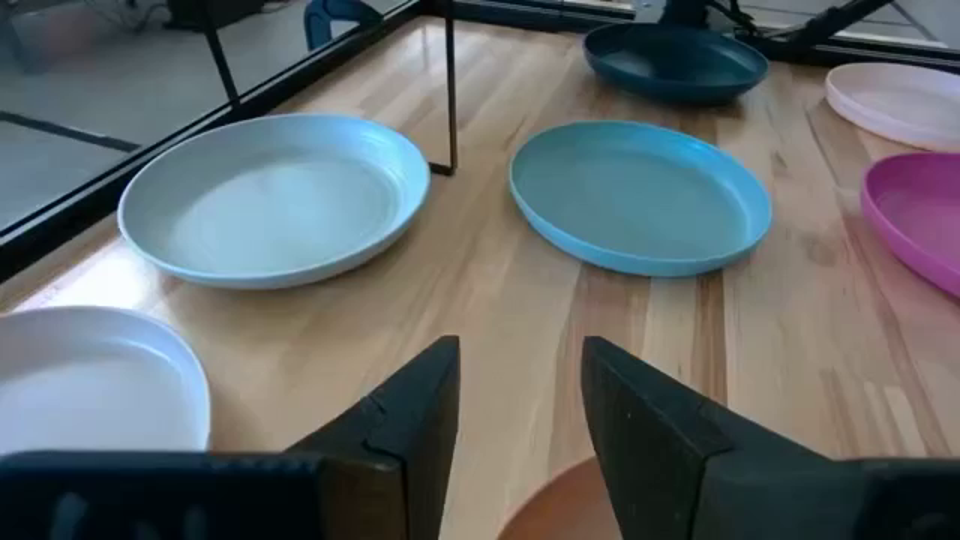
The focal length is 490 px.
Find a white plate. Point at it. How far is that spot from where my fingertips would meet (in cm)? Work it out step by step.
Where the fingertips would meet: at (528, 359), depth ~ 11.0 cm
White plate: at (285, 195), depth ~ 35.6 cm
Forward = object depth - fingertip depth = 35.6 - 11.0 = 24.6 cm
Right of the fingertips ~ -15.5 cm
Down from the fingertips ~ -7.7 cm
Distance = sqrt(forward**2 + right**2 + down**2) = sqrt(24.6**2 + (-15.5)**2 + (-7.7)**2) = 30.1 cm
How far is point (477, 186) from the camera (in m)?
0.374
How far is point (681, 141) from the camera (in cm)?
40.6
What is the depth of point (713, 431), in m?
0.064
